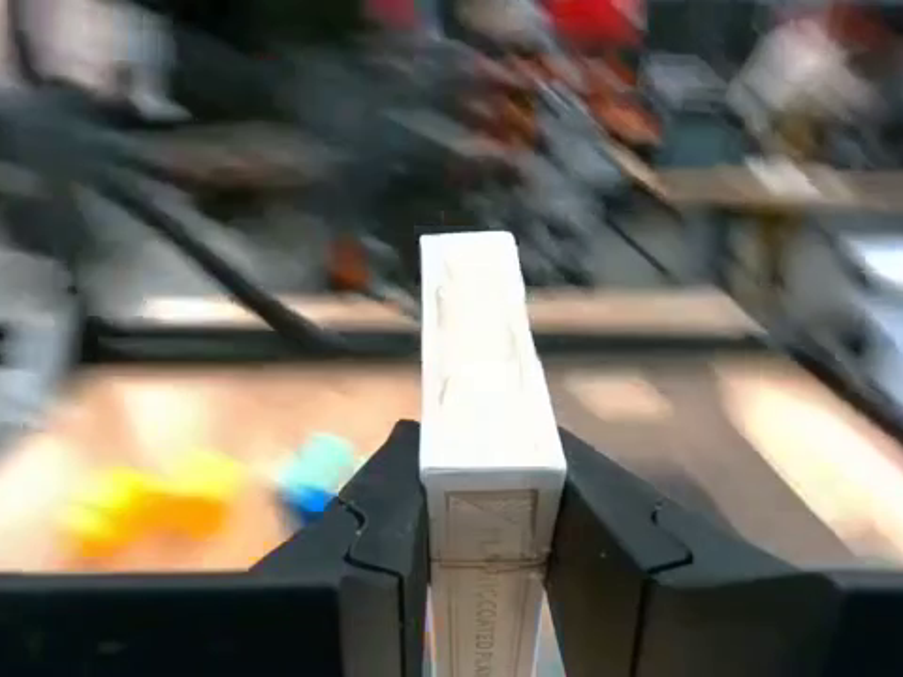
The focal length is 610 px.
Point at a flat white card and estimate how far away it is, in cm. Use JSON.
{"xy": [480, 358], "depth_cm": 9.5}
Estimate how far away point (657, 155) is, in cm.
211.0
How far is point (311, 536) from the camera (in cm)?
6.5
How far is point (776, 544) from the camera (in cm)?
38.4
